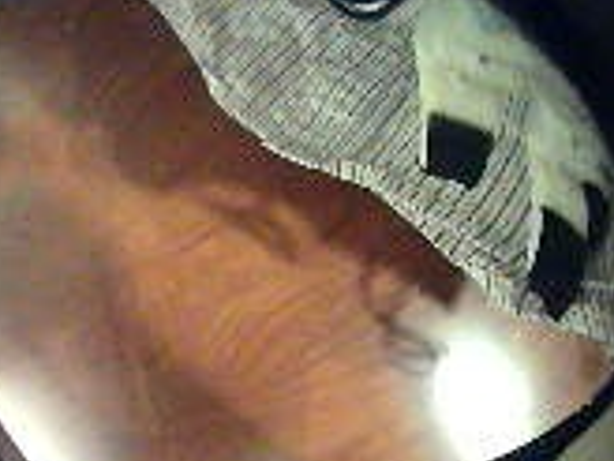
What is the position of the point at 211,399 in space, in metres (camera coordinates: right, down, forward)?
(-0.058, 0.114, 0.164)

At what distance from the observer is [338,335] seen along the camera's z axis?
0.528ft

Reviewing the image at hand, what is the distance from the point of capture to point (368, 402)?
0.16 meters

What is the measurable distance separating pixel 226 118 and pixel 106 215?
0.10 metres

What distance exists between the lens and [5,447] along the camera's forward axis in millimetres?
885

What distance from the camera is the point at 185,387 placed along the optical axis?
0.537 ft

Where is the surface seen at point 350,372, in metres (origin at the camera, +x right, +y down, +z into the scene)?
(0.030, 0.078, 0.161)

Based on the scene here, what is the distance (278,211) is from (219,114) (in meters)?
0.06

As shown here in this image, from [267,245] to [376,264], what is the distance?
0.06 metres

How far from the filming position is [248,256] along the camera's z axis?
6.38 inches

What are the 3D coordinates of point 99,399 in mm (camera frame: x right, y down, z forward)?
(-173, 140, 166)

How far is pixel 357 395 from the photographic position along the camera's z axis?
16.1 centimetres

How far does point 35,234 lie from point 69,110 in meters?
0.11

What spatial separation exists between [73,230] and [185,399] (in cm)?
15.7

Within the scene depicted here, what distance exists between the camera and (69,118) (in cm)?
16.5

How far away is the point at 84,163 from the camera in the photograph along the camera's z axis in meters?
0.17

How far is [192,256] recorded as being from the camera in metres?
0.16

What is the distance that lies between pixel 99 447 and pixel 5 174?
11.81 inches
